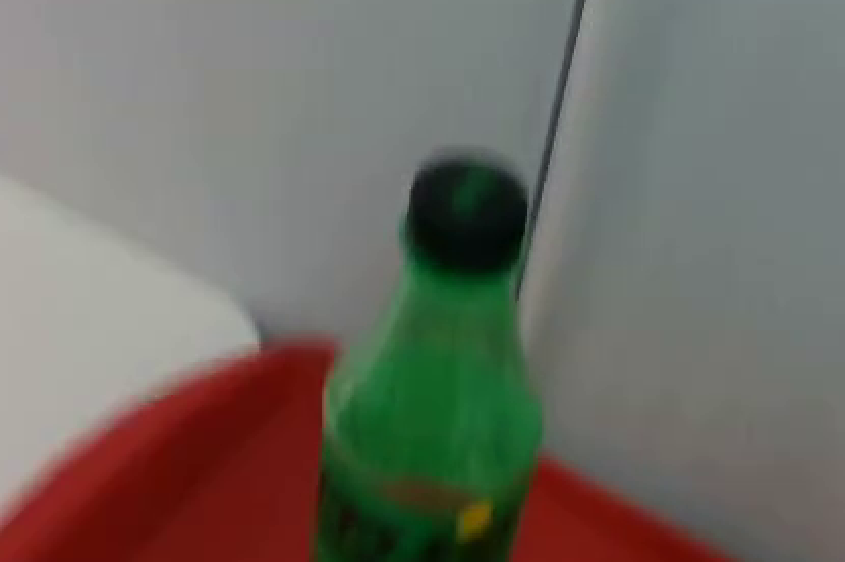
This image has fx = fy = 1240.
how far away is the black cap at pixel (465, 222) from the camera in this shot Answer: 298 mm
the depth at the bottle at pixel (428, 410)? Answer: 336 mm
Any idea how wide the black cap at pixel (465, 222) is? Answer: 29 mm
